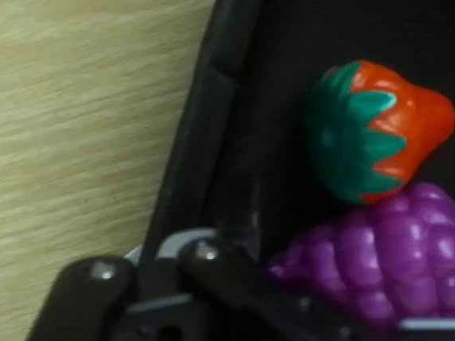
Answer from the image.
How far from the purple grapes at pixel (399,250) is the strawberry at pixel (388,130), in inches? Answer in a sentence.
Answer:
The strawberry at pixel (388,130) and the purple grapes at pixel (399,250) are 1.3 inches apart.
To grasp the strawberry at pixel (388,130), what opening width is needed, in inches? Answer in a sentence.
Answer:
For the strawberry at pixel (388,130), the width is 1.6 inches.
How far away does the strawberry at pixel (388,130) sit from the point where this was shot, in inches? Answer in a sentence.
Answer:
Seen from the camera, the strawberry at pixel (388,130) lies at a depth of 6.5 inches.
